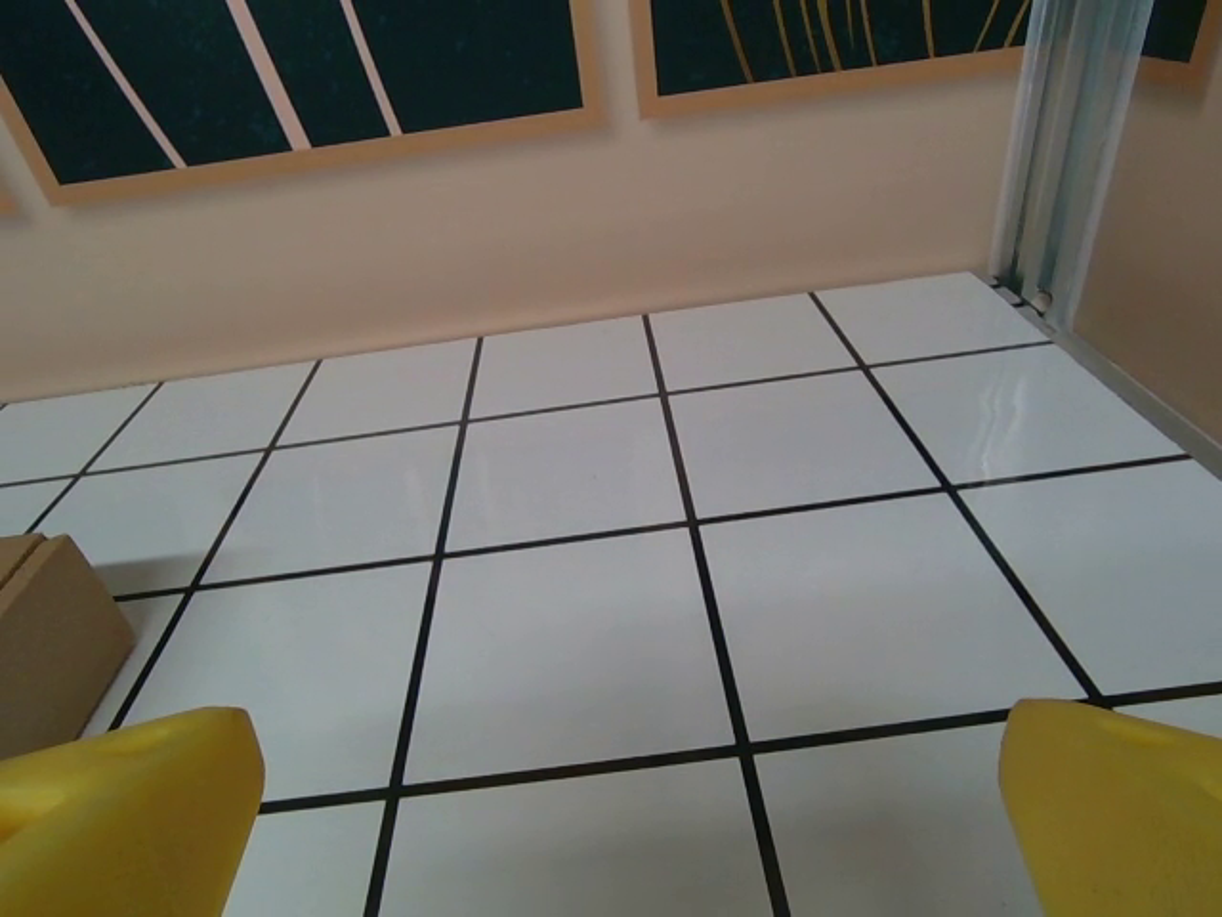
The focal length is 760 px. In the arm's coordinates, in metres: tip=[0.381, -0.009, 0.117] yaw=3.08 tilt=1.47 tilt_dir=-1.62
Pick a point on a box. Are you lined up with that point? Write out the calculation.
Box: at (48, 640)
Going straight down, the gripper lands: below the picture
Error right in the picture ≈ -0.189 m
Error up in the picture ≈ 0.109 m
Picture right, in the arm's axes = (cos(yaw), sin(yaw)) = (cos(3.08), sin(3.08)) = (-0.998, 0.062)
Picture up, in the arm's axes = (-sin(yaw), cos(yaw)) = (-0.062, -0.998)
Move = error right × picture right + error up × picture up = -0.189 × (-0.998, 0.062) + 0.109 × (-0.062, -0.998) = (0.182, -0.120) m
Target = tip + move = (0.381, -0.009) + (0.182, -0.120) = (0.563, -0.129) m
Distance to move = √(0.182² + (-0.120)²) = 0.218 m
Lined up (within 0.02 m)? 0.218 ≥ 0.02, so no
